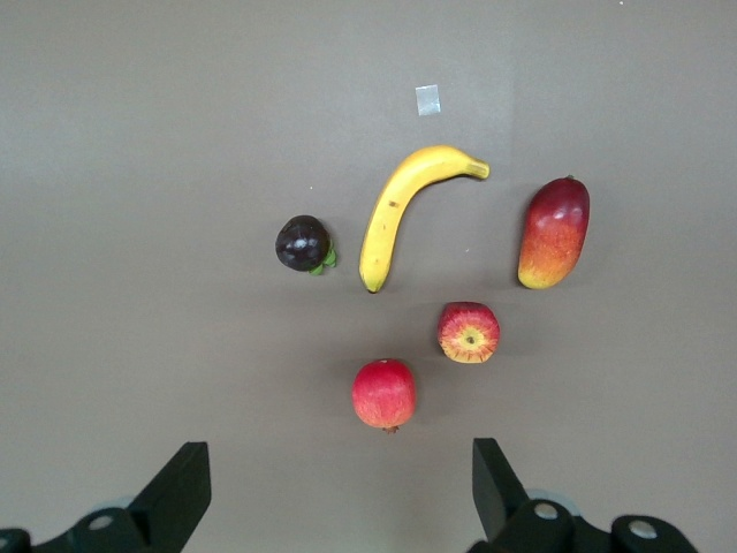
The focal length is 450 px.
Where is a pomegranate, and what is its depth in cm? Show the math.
Pixel: (384, 393)
Edges: (384, 360), (384, 429)
Size in the image = 429 - 360 = 69 px
Real size ≈ 7.7 cm
Depth = focal length · real size / size in the image = 450 · 7.7 / 69 = 50.2 cm
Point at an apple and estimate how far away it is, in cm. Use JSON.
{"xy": [470, 332], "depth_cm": 46.9}
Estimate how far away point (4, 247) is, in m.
0.566
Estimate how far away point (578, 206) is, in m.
0.443
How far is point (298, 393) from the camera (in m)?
0.575
